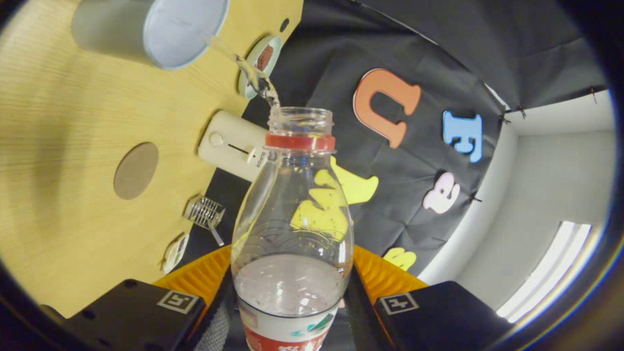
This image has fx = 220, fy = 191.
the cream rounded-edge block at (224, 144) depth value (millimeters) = 402
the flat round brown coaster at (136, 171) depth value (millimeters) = 224
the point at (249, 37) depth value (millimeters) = 346
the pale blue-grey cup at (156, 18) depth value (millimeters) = 48
